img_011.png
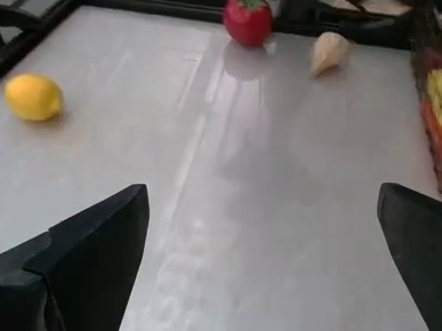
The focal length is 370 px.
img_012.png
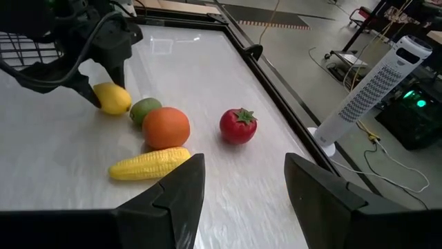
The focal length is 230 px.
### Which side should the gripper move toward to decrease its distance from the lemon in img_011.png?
left

